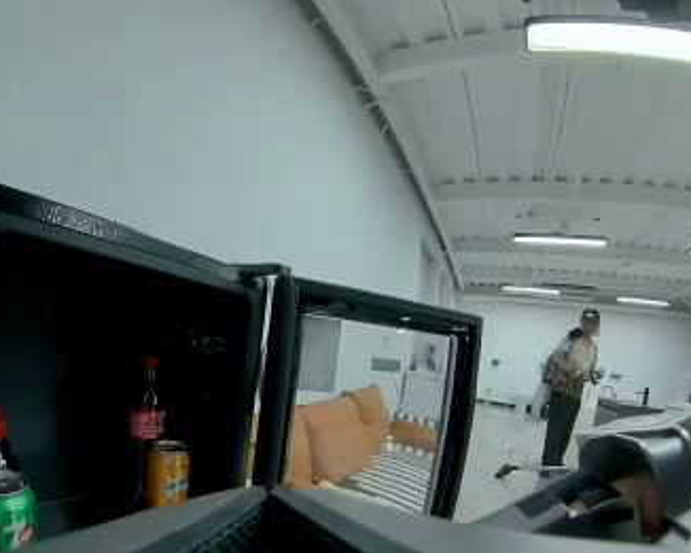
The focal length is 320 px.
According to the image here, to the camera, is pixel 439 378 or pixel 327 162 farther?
pixel 327 162

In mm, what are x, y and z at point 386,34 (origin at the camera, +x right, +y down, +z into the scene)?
(340, -1601, 1961)

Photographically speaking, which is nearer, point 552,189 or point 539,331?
point 552,189

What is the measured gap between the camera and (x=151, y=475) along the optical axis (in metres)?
0.327

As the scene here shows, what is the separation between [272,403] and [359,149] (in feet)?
6.651

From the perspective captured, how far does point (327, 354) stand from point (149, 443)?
0.301 m

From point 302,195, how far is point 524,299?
4603mm

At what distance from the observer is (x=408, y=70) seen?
6.644ft

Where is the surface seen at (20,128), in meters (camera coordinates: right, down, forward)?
(-0.628, -0.340, 0.422)

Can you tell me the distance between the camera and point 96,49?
0.570 meters

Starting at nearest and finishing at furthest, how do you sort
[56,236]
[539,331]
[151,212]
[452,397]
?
[56,236] < [452,397] < [151,212] < [539,331]

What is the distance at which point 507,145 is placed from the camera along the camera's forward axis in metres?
2.880

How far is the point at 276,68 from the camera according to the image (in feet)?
4.316

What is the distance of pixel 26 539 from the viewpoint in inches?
5.36

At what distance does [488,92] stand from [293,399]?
9.002 ft

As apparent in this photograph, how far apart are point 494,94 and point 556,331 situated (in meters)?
3.761

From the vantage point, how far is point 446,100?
247.2 centimetres

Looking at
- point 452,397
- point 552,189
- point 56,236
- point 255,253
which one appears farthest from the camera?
point 552,189

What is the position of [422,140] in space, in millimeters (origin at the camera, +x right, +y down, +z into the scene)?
(744, -1261, 2994)

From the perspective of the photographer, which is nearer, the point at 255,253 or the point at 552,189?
the point at 255,253

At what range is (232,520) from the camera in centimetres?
7.2

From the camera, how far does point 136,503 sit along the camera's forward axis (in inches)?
12.99

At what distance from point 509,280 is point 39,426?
18.137 feet
